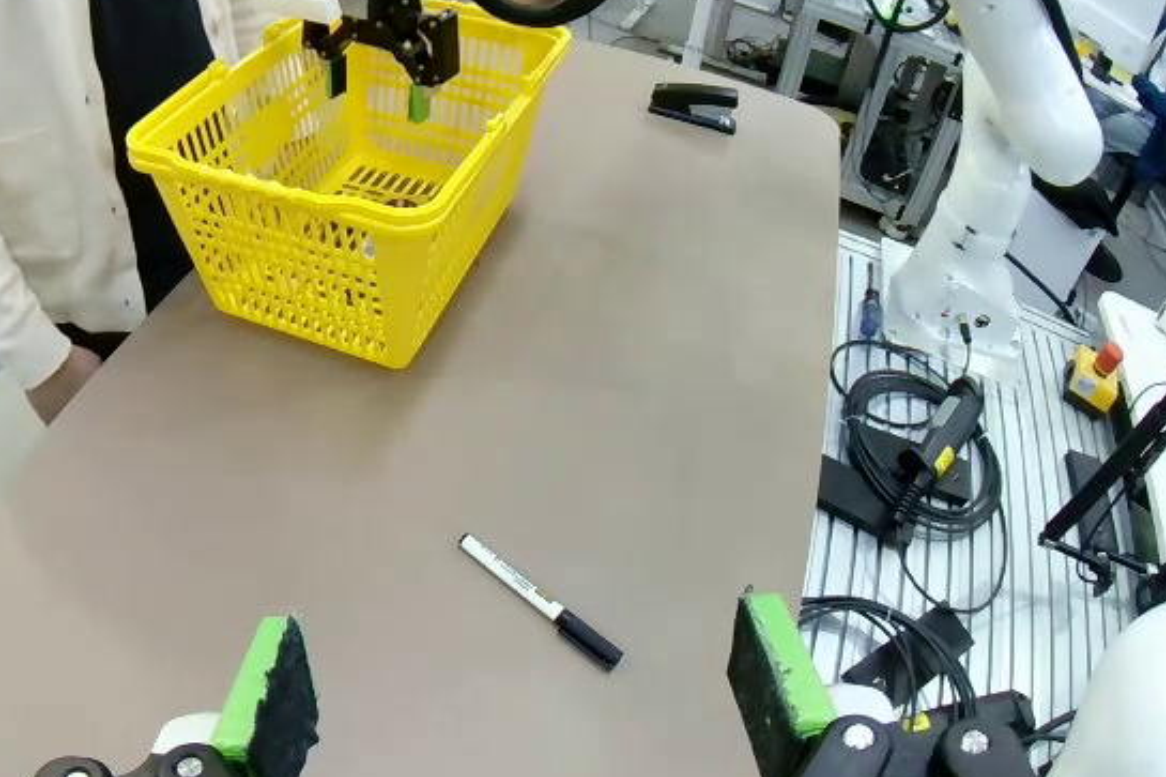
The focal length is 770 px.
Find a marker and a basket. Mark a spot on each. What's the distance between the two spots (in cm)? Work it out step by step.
Marker: at (574, 630), depth ≈ 49.0 cm
Basket: at (332, 217), depth ≈ 48.2 cm
Offset in the image plane ≈ 31.1 cm
Depth offset = 49.0 − 48.2 = 0.8 cm
Straight-line distance = √(offset in the image plane² + depth offset²) = √(31.1² + 0.8²) = 31.1 cm
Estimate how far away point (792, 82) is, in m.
2.273
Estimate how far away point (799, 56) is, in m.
2.166
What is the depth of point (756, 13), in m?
3.196
